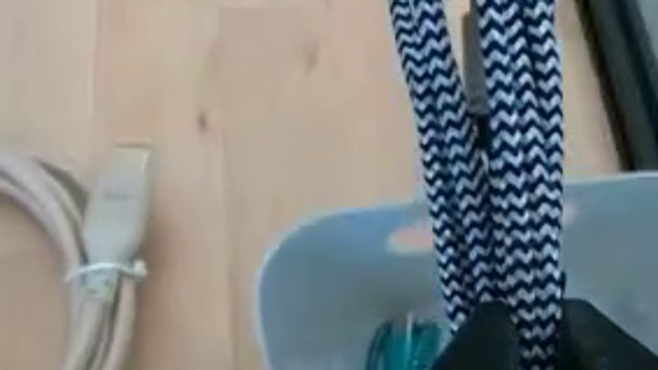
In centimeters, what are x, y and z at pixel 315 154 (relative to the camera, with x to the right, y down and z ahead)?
(-0.4, -1.1, 29.6)

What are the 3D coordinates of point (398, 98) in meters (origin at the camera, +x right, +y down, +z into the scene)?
(0.030, -0.035, 0.310)

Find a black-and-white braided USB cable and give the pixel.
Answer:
[487, 82]

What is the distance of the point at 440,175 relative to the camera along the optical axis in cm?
10.4

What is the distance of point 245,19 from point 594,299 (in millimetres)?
181

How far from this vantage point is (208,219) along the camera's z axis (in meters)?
0.282

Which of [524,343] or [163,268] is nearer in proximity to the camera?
[524,343]

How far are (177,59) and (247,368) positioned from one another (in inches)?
5.04

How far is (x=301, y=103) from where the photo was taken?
307mm

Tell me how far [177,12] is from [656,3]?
1.396 meters

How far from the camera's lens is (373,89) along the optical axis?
1.021ft

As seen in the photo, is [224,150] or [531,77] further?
[224,150]

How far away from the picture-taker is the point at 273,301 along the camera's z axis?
198 millimetres

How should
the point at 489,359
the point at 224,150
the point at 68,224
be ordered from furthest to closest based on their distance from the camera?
1. the point at 224,150
2. the point at 68,224
3. the point at 489,359

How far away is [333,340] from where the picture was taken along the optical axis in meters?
0.237

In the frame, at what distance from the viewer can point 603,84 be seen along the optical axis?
318mm

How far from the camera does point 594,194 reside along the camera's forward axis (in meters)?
0.211

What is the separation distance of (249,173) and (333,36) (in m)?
0.073
